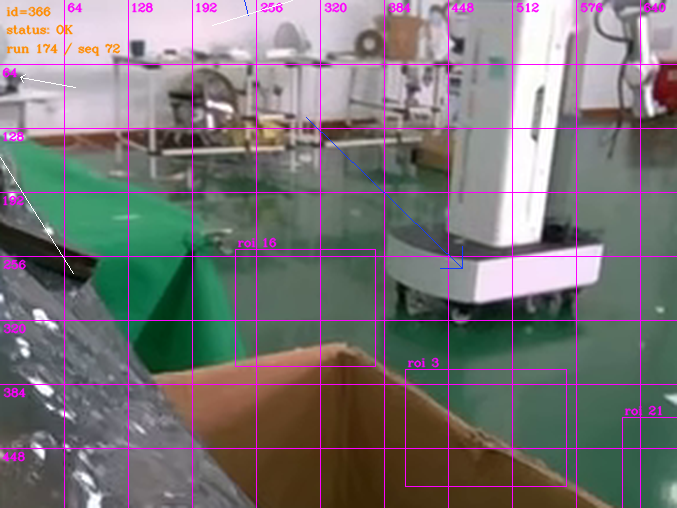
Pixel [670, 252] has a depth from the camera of 4.43 metres.
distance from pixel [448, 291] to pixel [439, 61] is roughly 3.37 metres
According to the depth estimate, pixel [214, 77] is 6.03 metres from the camera.
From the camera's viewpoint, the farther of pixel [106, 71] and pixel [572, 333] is pixel [106, 71].
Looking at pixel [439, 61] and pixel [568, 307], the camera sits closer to pixel [568, 307].
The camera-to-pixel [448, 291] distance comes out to 3.15 metres.
